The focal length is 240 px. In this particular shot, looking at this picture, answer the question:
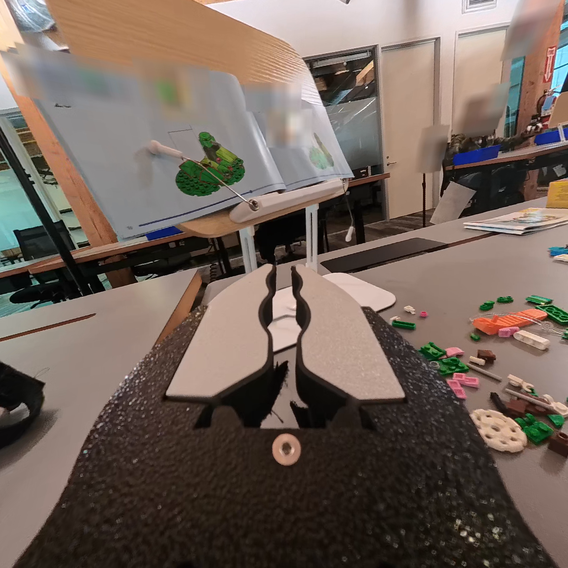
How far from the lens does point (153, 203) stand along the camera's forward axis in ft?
0.61

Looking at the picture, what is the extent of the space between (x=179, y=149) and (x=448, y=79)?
17.092 ft

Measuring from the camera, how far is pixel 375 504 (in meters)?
0.04

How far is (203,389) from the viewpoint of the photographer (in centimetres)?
6.5

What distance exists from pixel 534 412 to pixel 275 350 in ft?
0.71

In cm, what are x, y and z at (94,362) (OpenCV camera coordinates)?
(-20.0, 8.3, 25.2)

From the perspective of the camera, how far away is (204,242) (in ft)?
5.31

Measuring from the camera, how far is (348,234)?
777mm

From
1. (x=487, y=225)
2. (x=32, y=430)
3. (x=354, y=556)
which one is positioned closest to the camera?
(x=354, y=556)

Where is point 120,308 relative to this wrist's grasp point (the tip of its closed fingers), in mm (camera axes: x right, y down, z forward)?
(-280, 51, 264)

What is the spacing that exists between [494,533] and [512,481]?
148 mm

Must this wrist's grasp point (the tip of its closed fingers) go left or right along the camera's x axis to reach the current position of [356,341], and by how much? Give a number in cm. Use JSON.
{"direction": "right", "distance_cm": 2.4}

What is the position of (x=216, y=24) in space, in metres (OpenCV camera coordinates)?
(-0.074, -0.285, 0.261)

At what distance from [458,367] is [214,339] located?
0.728 ft

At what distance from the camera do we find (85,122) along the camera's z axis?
0.540ft

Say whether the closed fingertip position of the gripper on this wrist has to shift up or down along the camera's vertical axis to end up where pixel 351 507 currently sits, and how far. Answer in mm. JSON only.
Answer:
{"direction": "down", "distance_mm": 49}

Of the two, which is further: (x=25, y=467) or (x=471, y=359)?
(x=471, y=359)

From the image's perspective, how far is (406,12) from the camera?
3226mm

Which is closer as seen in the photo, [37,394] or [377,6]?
[37,394]

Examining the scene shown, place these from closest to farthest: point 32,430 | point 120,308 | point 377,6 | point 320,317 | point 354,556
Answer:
point 354,556
point 320,317
point 32,430
point 120,308
point 377,6

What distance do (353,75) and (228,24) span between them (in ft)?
14.07

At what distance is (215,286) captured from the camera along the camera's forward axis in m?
0.55

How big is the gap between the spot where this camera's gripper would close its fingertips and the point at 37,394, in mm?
221

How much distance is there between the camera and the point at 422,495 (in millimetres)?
43

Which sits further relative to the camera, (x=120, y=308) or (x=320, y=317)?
(x=120, y=308)

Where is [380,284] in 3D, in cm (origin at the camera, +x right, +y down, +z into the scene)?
(15.8, 0.1, 39.1)

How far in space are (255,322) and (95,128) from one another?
192 millimetres
